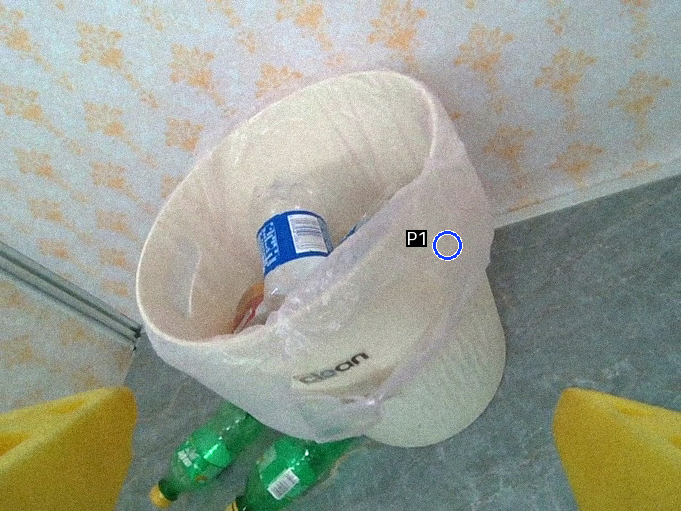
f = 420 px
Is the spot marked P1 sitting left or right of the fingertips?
right
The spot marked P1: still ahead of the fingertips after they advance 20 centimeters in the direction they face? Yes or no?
no
